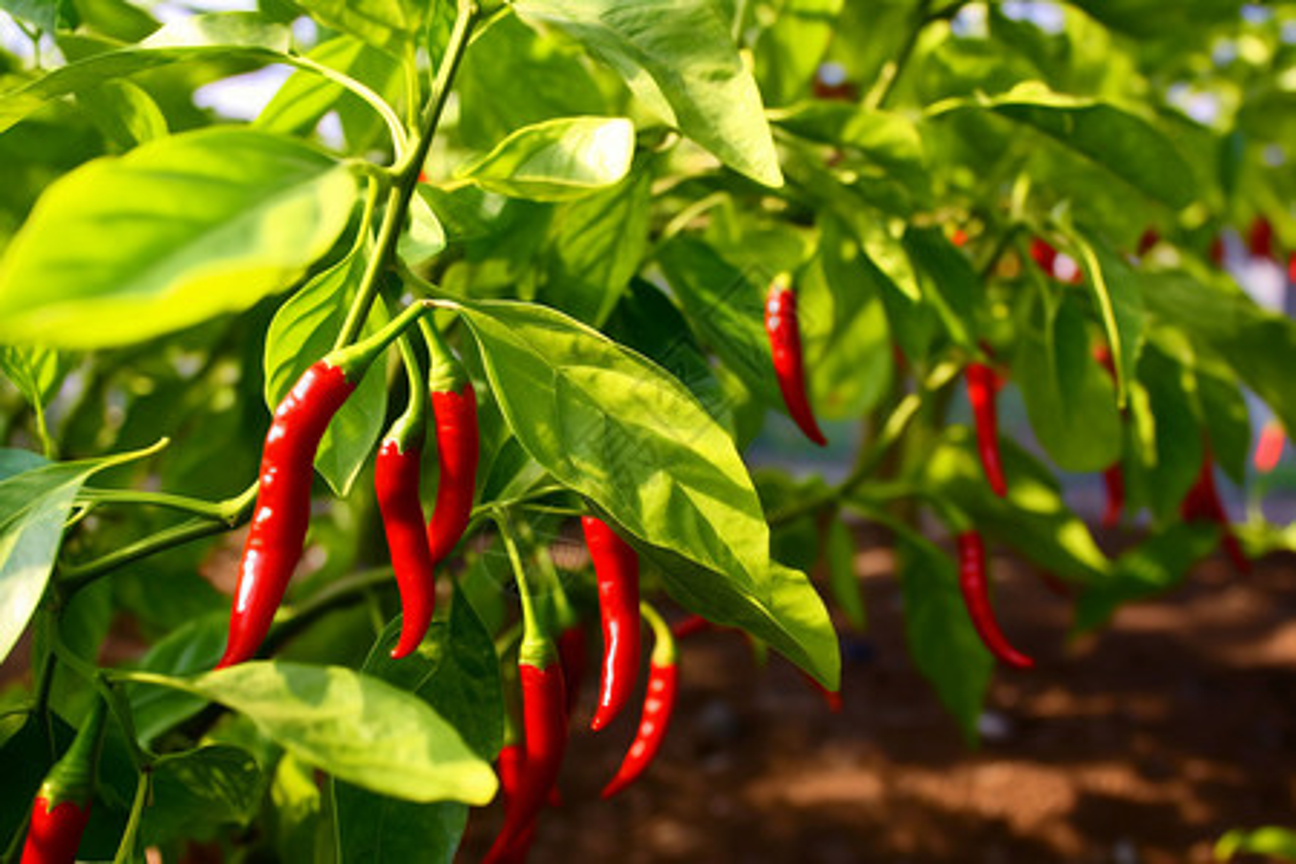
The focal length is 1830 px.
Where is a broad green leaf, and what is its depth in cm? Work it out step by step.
Pixel: (649, 470)
Endpoints: (488, 303), (836, 681)
Size in the image = √((836 - 488)² + (681 - 303)²) = 514 px
Actual size ≈ 11.0 cm
Depth = focal length · actual size / size in the image = 1830 · 11.0 / 514 = 39.2 cm
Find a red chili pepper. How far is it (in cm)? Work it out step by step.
Pixel: (292, 485)
Endpoints: (223, 666), (413, 306)
Size in the image = √((413 - 223)² + (666 - 306)²) = 407 px
Actual size ≈ 8.8 cm
Depth = focal length · actual size / size in the image = 1830 · 8.8 / 407 = 39.6 cm
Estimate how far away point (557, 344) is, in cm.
39.5
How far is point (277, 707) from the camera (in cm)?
36.1
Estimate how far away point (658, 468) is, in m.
0.391
